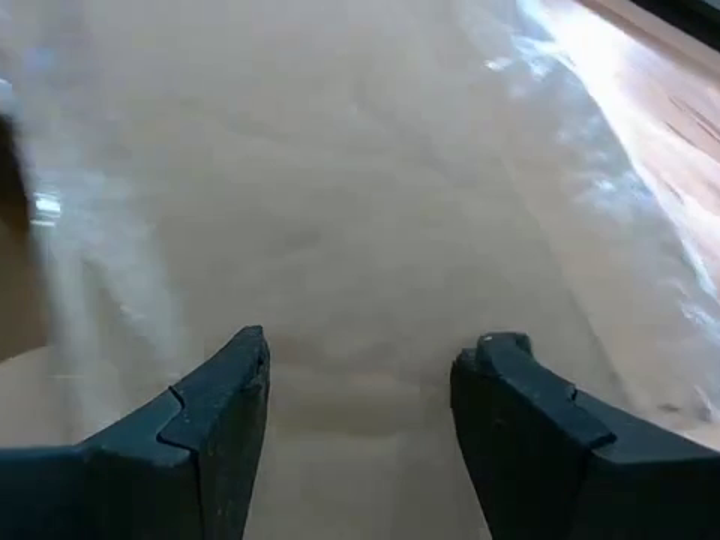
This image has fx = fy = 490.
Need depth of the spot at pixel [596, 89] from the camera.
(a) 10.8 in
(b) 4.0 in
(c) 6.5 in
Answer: a
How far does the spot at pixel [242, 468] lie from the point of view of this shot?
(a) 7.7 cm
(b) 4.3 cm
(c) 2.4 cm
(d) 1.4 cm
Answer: a
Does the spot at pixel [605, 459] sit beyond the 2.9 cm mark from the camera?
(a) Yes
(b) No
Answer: a
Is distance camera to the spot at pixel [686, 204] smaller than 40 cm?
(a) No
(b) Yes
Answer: b
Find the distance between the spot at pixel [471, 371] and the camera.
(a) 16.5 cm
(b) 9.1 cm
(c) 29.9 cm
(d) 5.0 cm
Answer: b
